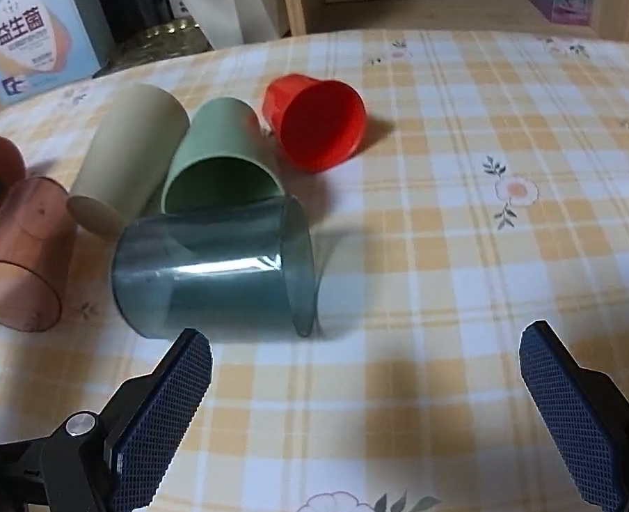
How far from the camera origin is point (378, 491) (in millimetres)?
167

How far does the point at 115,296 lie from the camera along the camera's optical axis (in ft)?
0.639

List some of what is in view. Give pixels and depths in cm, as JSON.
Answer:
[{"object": "translucent dark teal cup", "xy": [215, 275], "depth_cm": 18.5}]

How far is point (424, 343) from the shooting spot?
0.209 meters

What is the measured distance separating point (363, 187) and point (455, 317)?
11.5 centimetres

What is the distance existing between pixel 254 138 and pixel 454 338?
0.158 metres

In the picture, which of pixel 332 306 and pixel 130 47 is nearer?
pixel 332 306

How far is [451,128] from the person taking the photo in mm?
315

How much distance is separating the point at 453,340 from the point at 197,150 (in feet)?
0.554

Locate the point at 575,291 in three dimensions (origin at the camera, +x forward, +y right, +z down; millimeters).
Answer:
(208, 144, 22)

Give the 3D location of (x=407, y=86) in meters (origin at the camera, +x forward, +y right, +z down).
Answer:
(0.366, 0.083, -0.155)

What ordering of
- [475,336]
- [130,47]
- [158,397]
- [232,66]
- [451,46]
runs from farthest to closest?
[130,47]
[232,66]
[451,46]
[475,336]
[158,397]

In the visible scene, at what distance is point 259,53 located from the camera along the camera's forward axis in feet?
1.474

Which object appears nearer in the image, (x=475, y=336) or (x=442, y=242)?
(x=475, y=336)

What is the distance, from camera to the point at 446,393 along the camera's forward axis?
19.1cm

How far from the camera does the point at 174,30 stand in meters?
0.663

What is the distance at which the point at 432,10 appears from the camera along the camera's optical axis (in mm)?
543

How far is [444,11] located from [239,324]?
1.846 ft
